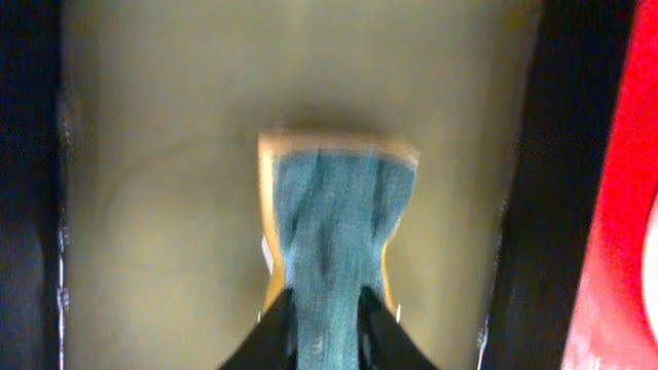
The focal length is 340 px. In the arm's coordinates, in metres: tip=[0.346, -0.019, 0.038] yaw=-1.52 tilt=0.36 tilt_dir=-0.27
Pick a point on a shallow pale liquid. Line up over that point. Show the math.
Shallow pale liquid: at (195, 72)
Where the gripper would land: (323, 288)
Error right in the picture ≈ -0.044 m
Error up in the picture ≈ 0.071 m
Picture right, in the arm's axes = (cos(yaw), sin(yaw)) = (cos(-1.52), sin(-1.52)) = (0.051, -0.999)
Picture up, in the arm's axes = (-sin(yaw), cos(yaw)) = (0.999, 0.051)
Move = error right * picture right + error up * picture up = -0.044 * (0.051, -0.999) + 0.071 * (0.999, 0.051) = (0.069, 0.048) m
Target = tip + move = (0.346, -0.019) + (0.069, 0.048) = (0.415, 0.029) m
Distance to move = sqrt(0.069^2 + 0.048^2) = 0.084 m
Lined up already (within 0.02 m)? 0.084 >= 0.02, so no
